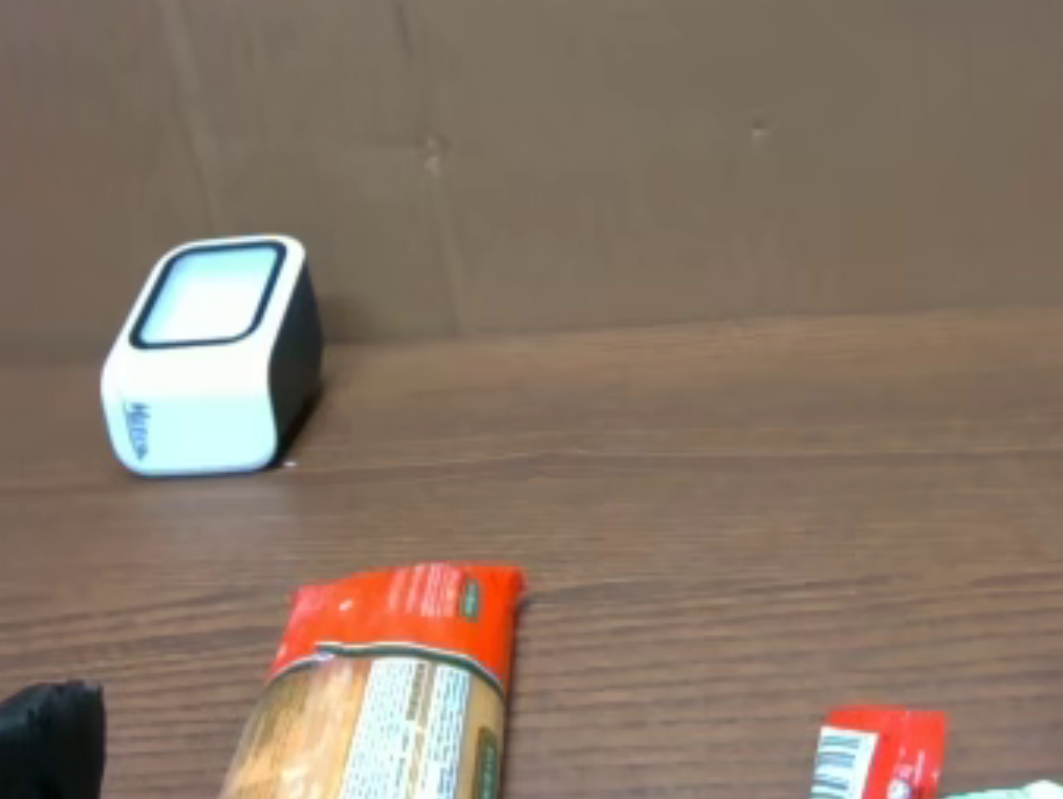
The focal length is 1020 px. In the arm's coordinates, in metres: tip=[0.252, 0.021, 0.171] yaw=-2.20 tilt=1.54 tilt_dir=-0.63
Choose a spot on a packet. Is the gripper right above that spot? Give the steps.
Packet: pixel (375, 762)
Where the gripper would land: below the image
Offset right in the image: about -0.079 m
Offset up in the image: about 0.141 m
Image right, in the arm's axes = (cos(yaw), sin(yaw)) = (cos(-2.20), sin(-2.20)) = (-0.589, -0.808)
Image up, in the arm's axes = (-sin(yaw), cos(yaw)) = (0.808, -0.589)
Move = offset right * image right + offset up * image up = -0.079 * (-0.589, -0.808) + 0.141 * (0.808, -0.589) = (0.160, -0.019) m
Goal = tip + move = (0.252, 0.021) + (0.160, -0.019) = (0.412, 0.002) m
Distance to move = sqrt(0.160^2 + (-0.019)^2) = 0.161 m
Lined up (within 0.02 m)? 0.161 >= 0.02, so no
